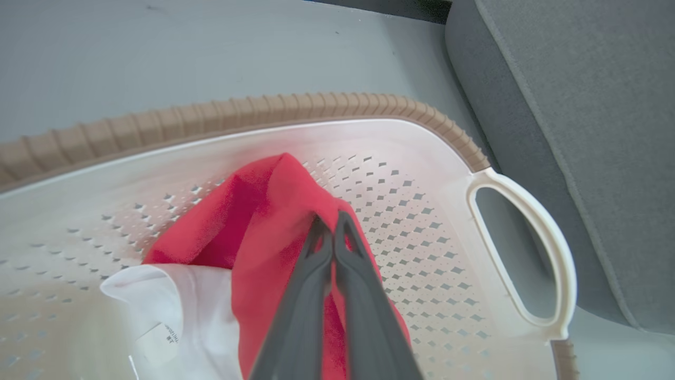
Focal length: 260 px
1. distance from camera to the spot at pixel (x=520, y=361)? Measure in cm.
~14.7 cm
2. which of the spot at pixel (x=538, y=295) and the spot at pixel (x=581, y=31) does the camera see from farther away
the spot at pixel (x=538, y=295)
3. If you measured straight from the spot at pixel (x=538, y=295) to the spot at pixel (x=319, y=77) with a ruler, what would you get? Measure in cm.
~45.1 cm
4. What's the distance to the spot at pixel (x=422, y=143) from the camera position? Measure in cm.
~13.9 cm
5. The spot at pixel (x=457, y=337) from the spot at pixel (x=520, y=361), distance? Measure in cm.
~3.9 cm
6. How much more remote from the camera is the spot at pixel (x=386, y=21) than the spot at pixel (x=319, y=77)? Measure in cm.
~10.0 cm
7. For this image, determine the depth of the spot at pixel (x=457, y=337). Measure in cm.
~17.7 cm
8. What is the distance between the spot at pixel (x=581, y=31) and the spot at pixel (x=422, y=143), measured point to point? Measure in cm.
~27.4 cm
